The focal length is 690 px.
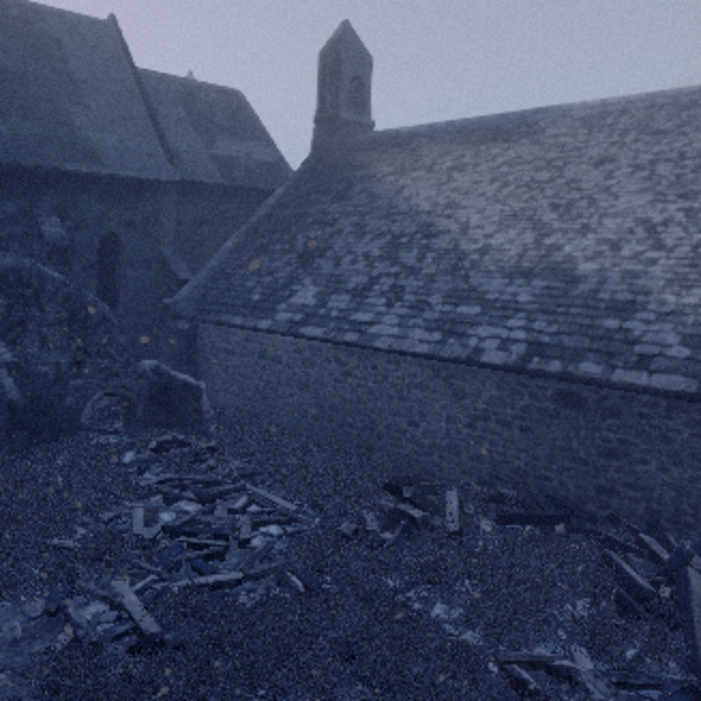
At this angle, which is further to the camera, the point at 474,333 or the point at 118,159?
the point at 118,159

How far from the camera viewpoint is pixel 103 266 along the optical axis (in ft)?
68.9

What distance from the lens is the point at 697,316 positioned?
1255 centimetres

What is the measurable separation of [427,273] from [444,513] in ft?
20.1

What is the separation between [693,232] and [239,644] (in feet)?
36.5

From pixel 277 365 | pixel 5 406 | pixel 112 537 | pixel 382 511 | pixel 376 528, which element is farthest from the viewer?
pixel 277 365

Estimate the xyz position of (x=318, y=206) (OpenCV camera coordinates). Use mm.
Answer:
(-1096, -4631, 21493)

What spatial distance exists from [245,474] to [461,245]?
7.41 meters

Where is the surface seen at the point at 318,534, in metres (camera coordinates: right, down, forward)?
(-0.57, 2.82, 11.09)

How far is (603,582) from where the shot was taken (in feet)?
35.3

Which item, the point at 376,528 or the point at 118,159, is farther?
the point at 118,159

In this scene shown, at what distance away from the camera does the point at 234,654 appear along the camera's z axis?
318 inches

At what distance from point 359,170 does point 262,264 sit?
180 inches

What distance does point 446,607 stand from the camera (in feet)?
33.2

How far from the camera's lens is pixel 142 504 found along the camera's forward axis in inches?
493

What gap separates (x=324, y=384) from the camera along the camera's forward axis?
17.1 metres

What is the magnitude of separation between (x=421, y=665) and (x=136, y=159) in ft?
58.7

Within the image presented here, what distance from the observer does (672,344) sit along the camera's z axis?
12.4 metres

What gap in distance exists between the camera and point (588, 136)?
1781 cm

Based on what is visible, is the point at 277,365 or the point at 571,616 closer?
the point at 571,616

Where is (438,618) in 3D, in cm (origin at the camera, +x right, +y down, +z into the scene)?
(109, 350, 979)

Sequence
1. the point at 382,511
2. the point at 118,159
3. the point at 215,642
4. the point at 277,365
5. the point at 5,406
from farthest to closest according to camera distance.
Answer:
the point at 118,159 → the point at 277,365 → the point at 5,406 → the point at 382,511 → the point at 215,642

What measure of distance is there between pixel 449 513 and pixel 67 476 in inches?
303
